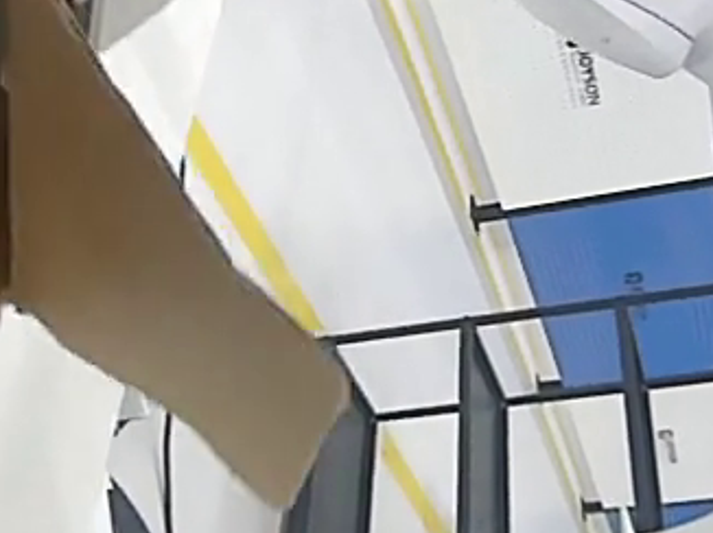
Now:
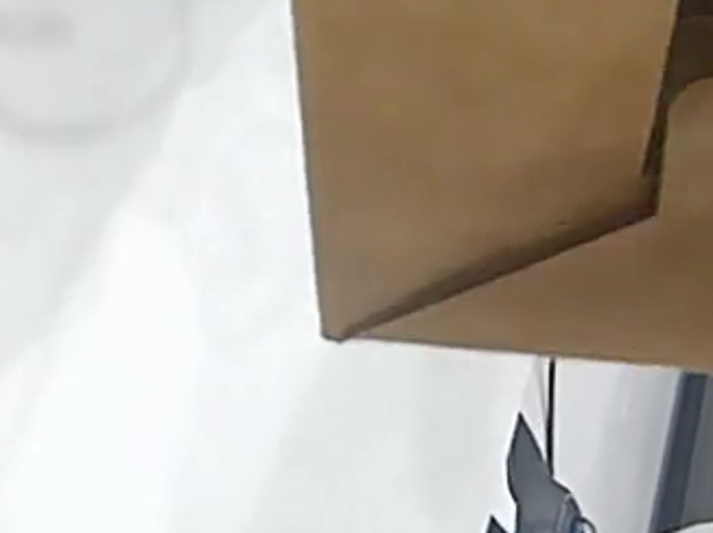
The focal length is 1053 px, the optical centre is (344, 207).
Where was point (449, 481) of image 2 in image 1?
out of view
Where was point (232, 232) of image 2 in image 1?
out of view
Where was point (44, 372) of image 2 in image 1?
out of view
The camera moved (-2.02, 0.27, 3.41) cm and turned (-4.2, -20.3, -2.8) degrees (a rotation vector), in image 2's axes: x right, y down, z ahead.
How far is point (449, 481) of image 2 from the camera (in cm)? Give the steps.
Match in image 1: out of view, so can't triangulate
Depth ≈ 43.5 cm
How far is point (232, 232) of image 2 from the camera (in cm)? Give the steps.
Match in image 1: out of view, so can't triangulate
Depth ≈ 33.5 cm
